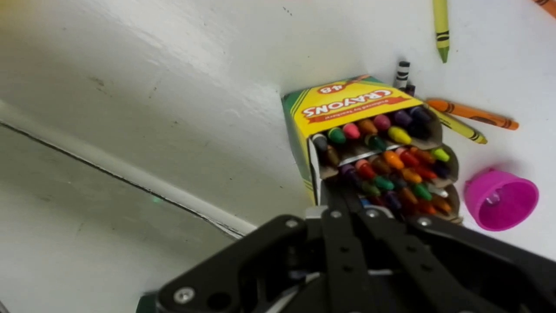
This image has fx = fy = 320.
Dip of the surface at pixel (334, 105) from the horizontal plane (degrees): 88
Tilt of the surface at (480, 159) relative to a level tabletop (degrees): 0
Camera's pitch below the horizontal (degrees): 63
